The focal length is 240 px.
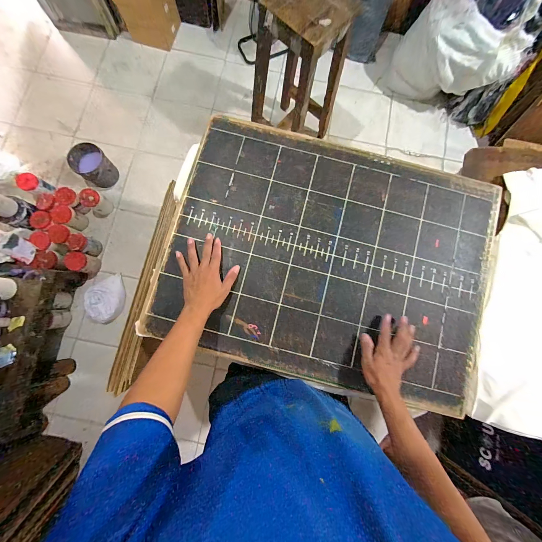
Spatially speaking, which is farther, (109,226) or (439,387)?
(109,226)

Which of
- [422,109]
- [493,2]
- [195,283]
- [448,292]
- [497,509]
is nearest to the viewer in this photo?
[195,283]

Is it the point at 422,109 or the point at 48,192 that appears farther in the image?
the point at 422,109

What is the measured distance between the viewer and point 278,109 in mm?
1670

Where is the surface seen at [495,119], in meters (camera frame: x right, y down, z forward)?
(1.444, -0.978, 1.550)

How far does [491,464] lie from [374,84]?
2.39m

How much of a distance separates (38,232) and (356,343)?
1722 mm

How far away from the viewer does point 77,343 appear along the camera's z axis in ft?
4.60

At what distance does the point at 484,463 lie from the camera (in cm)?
118.4

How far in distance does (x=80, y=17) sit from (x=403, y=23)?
219.2 centimetres

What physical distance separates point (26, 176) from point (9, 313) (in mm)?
785

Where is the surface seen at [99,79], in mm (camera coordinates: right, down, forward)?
(-1204, -1344, 1688)

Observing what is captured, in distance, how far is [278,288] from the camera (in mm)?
582

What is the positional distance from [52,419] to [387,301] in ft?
5.90

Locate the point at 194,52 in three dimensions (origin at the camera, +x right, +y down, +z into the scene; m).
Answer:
(-0.551, -1.570, 1.730)

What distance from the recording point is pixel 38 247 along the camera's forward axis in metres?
1.32

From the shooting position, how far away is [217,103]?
170.5cm

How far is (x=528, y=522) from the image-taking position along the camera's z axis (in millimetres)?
1024

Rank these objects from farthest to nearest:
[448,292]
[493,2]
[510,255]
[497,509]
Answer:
[493,2], [497,509], [510,255], [448,292]

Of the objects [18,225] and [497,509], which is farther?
[18,225]

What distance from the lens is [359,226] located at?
612 mm

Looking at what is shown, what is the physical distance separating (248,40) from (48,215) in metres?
1.72

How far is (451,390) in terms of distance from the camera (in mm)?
574
